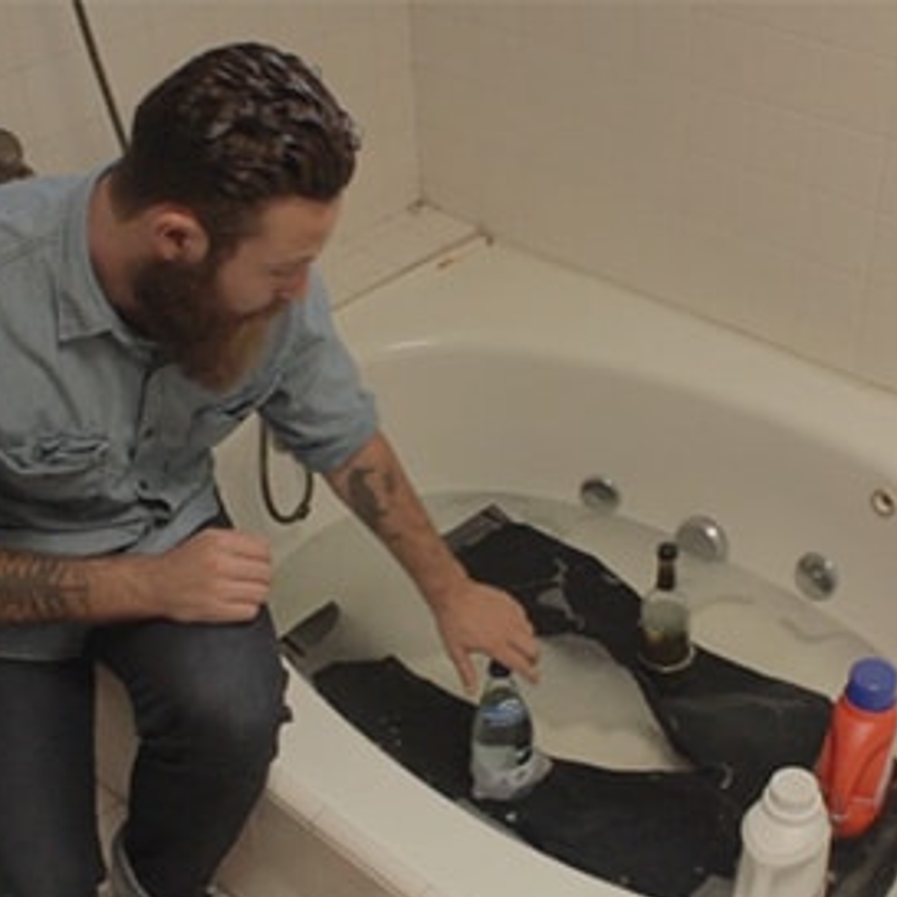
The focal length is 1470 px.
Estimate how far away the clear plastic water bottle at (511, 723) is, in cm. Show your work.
Edge pixels: (497, 662), (497, 802)
Actual span: about 15.4 cm
Apparent span = 802 - 662 = 140 px
Depth = focal length * actual span / apparent span = 1470 * 15.4 / 140 = 161.7 cm
